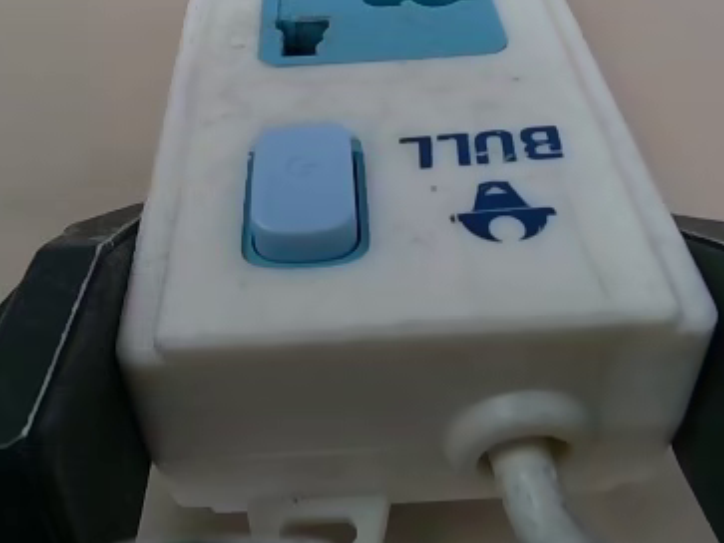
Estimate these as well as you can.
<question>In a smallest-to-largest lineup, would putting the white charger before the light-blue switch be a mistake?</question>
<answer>yes</answer>
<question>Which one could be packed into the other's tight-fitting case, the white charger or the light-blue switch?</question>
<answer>the light-blue switch</answer>
